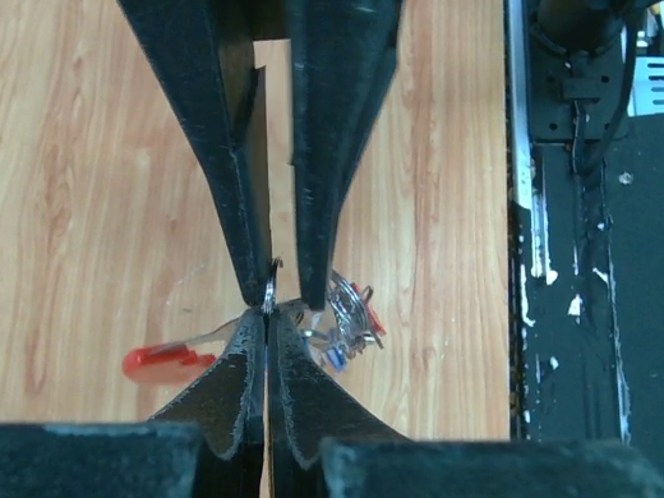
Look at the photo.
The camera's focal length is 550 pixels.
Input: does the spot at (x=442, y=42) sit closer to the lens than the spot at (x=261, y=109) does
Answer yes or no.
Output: No
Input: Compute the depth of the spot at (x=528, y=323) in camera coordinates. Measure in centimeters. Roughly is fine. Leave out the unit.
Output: 42
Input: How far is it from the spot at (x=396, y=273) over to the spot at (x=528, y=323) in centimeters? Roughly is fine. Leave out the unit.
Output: 10
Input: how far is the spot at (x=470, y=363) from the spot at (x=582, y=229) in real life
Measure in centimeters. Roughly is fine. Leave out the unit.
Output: 13
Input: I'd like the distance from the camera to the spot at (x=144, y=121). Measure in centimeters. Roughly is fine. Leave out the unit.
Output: 46
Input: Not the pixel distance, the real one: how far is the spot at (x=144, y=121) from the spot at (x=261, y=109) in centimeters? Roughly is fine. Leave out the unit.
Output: 35
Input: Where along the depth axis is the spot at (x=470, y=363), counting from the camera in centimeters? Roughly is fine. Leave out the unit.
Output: 41
